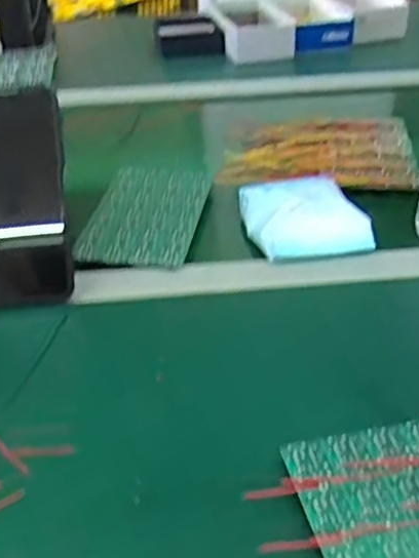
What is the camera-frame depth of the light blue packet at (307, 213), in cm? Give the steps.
Opposite edges: (244, 230), (368, 215)
True size parallel to the image plane ≈ 11.3 cm
Apparent size = √((368 - 244)² + (230 - 215)²) = 125 px
Focal length ≈ 710 px
Distance from the camera = focal length · true size / apparent size = 710 · 11.3 / 125 = 64.2 cm
